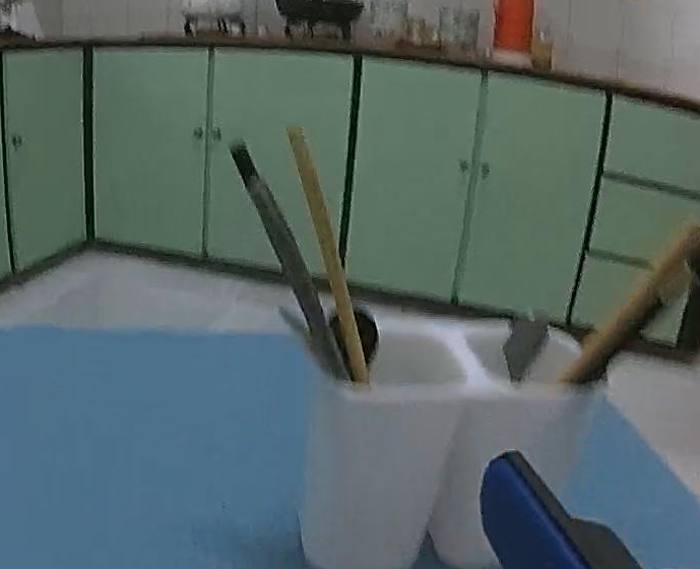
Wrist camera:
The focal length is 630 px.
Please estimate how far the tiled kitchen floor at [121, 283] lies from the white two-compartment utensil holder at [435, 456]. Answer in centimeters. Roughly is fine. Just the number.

181

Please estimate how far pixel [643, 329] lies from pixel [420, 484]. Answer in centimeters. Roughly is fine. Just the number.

13

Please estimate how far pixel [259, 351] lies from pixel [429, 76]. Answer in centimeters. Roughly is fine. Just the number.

136

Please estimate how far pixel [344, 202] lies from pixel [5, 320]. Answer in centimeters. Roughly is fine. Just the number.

106

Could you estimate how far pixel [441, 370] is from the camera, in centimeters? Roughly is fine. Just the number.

32

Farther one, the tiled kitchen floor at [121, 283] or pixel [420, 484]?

tiled kitchen floor at [121, 283]

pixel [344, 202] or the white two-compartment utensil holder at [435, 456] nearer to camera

white two-compartment utensil holder at [435, 456]

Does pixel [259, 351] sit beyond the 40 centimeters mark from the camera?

Yes.

